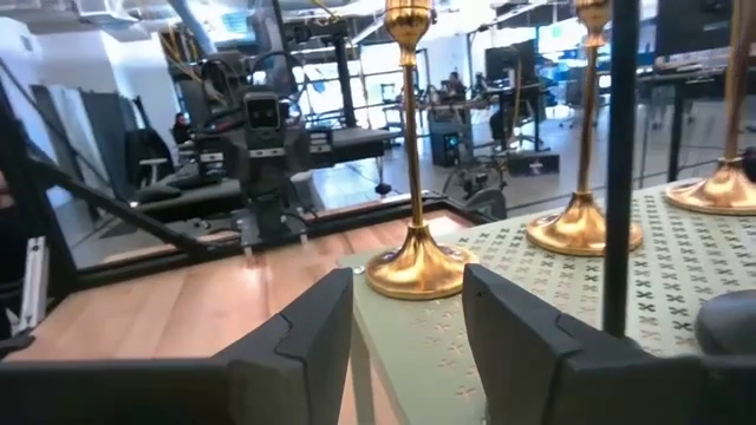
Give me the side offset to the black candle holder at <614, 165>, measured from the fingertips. right by 47 mm
